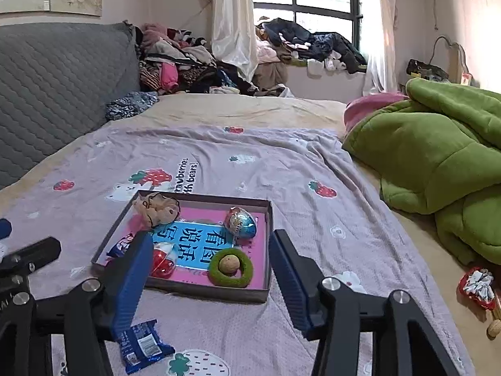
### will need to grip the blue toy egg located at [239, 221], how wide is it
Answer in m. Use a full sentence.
A grasp on the blue toy egg located at [239, 221] requires a jaw opening of about 0.066 metres.

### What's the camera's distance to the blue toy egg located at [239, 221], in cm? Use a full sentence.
The blue toy egg located at [239, 221] lies at roughly 44.7 centimetres from the camera.

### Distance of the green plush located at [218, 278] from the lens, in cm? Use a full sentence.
Along the camera's viewing axis, the green plush located at [218, 278] is 36.8 centimetres out.

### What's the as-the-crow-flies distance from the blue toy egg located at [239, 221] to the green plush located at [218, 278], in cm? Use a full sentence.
The green plush located at [218, 278] lies at a distance from the blue toy egg located at [239, 221] of about 11.6 centimetres.

